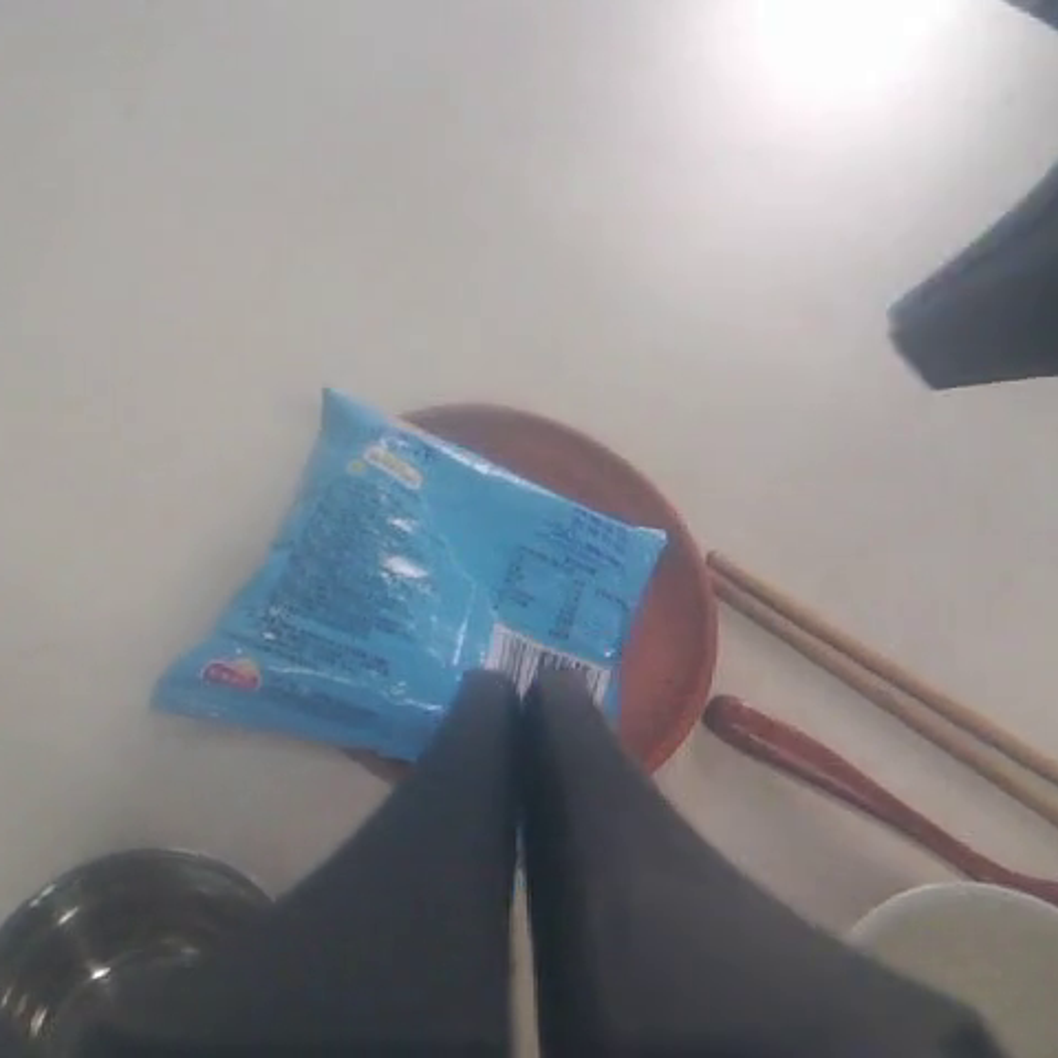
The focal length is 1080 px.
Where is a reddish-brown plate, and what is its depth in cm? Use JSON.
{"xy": [668, 662], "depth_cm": 36.2}
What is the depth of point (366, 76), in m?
0.514
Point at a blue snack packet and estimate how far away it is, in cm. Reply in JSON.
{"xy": [417, 567], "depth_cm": 32.0}
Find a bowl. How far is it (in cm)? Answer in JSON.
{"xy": [128, 915], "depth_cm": 25.7}
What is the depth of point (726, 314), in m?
0.483
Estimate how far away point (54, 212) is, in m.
0.426
